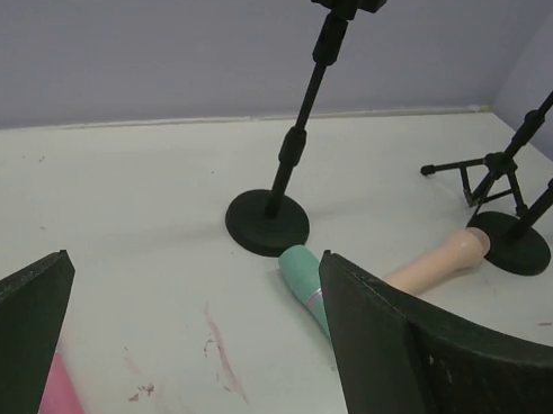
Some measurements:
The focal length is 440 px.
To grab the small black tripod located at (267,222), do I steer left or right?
Right.
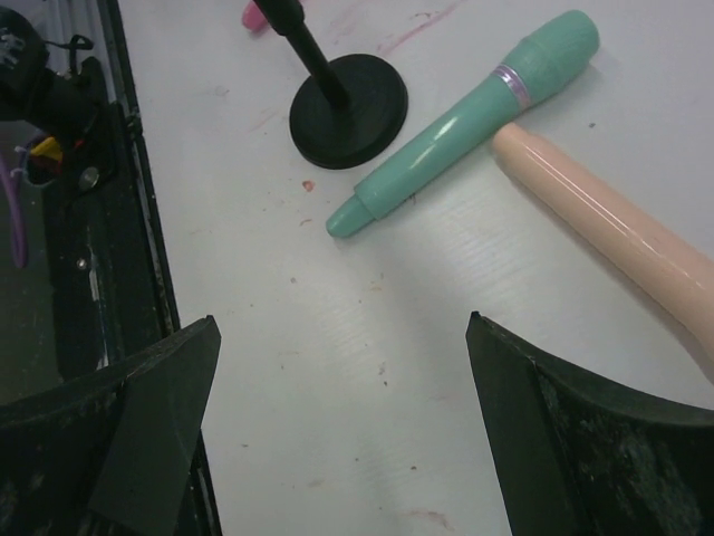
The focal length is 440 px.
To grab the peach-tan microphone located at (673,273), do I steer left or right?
Right.
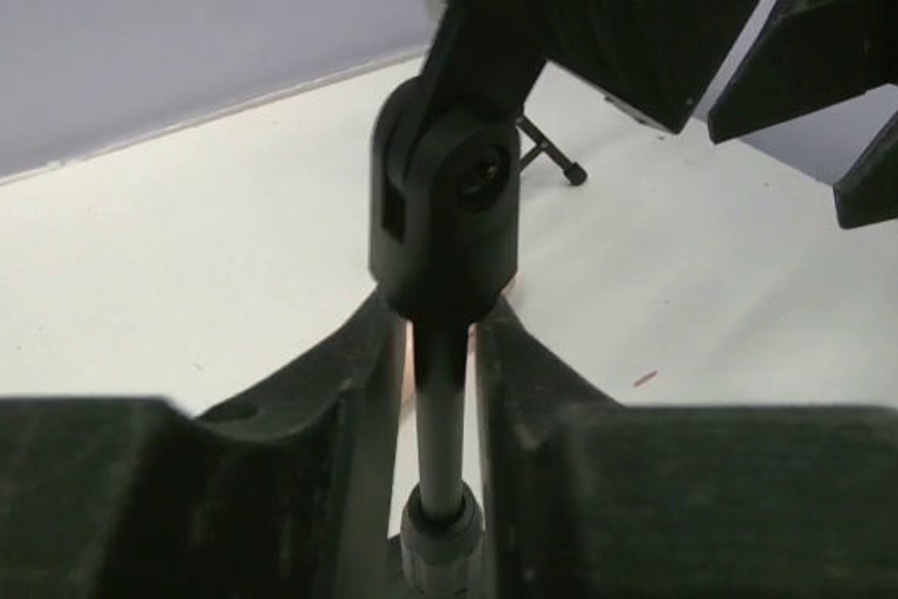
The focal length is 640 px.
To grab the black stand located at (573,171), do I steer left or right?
Right.
